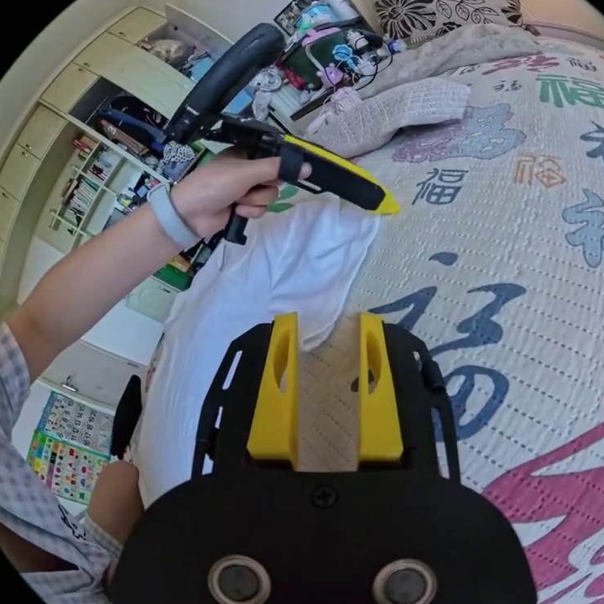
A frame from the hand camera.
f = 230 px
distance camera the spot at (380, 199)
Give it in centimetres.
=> 20
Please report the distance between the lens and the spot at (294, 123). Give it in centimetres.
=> 130
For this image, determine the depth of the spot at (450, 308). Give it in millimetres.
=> 131
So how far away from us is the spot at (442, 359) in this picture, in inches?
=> 5
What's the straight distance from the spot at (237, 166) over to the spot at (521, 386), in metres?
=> 0.24
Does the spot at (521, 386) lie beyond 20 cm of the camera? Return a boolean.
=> false
